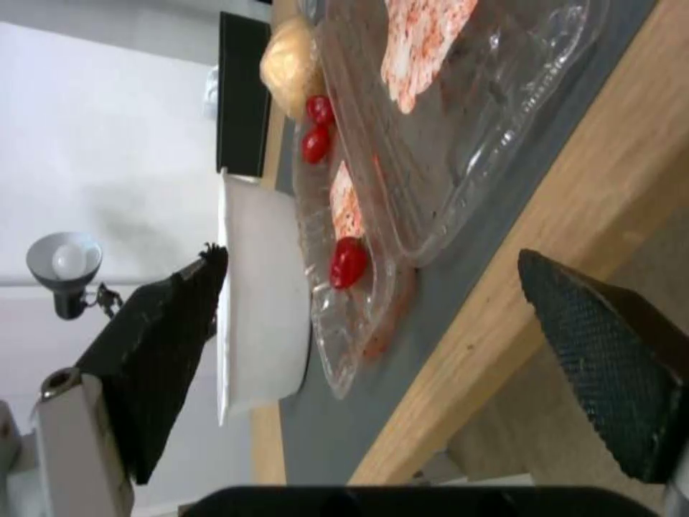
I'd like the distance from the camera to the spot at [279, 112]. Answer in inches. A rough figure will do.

24

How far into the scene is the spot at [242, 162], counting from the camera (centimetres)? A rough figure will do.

77

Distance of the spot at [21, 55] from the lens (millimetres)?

652

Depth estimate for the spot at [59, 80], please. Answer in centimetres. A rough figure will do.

69

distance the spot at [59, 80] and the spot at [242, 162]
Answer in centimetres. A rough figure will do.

37

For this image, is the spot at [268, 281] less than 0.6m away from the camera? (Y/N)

Y.

